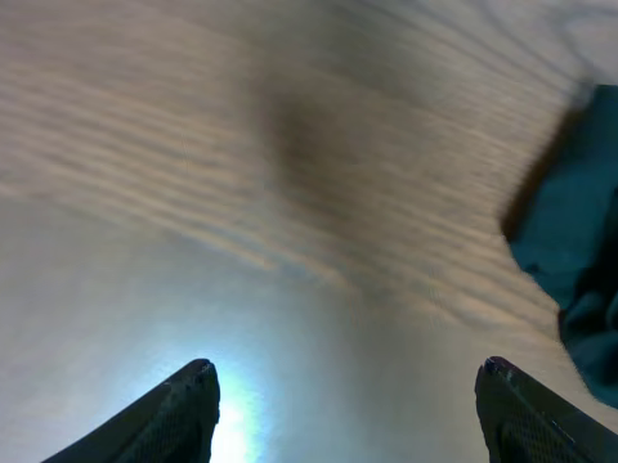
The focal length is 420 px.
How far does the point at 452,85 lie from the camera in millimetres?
303

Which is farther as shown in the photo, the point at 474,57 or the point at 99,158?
the point at 474,57

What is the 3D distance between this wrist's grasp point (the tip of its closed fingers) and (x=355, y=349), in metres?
0.20

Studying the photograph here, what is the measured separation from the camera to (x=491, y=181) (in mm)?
302

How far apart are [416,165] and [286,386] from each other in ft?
0.59

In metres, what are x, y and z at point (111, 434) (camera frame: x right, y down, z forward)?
(-0.029, 0.030, 0.063)

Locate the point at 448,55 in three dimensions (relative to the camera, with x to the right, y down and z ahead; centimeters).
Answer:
(10.5, -13.2, 30.4)

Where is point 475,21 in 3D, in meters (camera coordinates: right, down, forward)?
(0.128, -0.161, 0.308)

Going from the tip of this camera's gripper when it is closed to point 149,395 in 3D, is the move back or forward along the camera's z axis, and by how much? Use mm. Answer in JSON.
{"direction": "back", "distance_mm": 19}

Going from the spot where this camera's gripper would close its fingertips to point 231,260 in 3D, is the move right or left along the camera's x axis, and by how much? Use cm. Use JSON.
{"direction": "left", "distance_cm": 5.9}

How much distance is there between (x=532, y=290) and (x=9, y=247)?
35.4 centimetres

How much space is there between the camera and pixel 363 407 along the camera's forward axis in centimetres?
28.5

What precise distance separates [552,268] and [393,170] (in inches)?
5.26

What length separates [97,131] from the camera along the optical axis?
28.1cm

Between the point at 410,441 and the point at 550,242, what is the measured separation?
171 millimetres

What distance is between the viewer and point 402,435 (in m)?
0.29

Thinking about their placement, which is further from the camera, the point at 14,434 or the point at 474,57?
the point at 474,57

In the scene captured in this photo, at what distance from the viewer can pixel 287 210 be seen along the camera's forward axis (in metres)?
0.29

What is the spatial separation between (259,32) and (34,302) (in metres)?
0.23

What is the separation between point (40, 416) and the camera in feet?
0.88

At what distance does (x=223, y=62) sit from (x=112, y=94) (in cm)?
7.4

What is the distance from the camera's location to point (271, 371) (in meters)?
0.28

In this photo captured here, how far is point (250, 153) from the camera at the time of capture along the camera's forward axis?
288 millimetres

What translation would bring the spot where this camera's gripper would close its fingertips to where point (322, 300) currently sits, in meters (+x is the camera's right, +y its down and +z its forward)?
(0.001, 0.013, 0.192)
